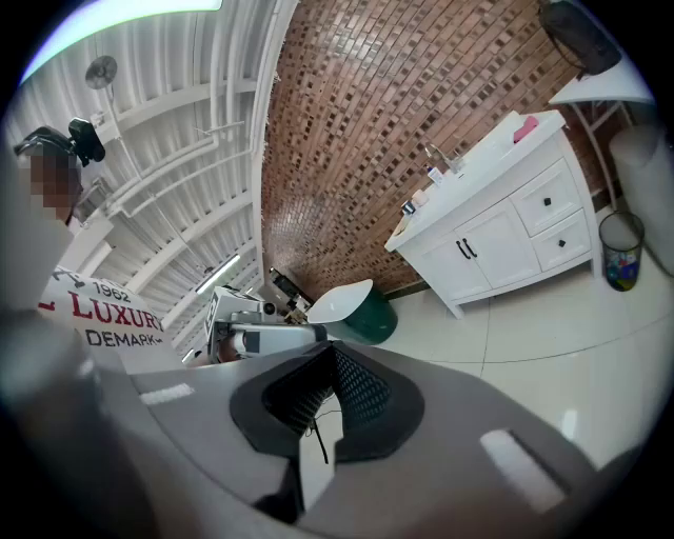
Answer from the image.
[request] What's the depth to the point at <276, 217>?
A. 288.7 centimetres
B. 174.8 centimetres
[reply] A
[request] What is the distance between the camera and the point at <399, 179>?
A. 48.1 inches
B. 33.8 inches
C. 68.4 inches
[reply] A
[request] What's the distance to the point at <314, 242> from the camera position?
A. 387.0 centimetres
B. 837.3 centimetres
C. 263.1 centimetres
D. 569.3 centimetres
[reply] C
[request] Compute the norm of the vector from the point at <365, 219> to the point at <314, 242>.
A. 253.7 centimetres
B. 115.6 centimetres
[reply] B
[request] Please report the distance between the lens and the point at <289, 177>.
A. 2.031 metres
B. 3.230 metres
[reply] A
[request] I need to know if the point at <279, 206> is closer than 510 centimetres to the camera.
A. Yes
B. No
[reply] A
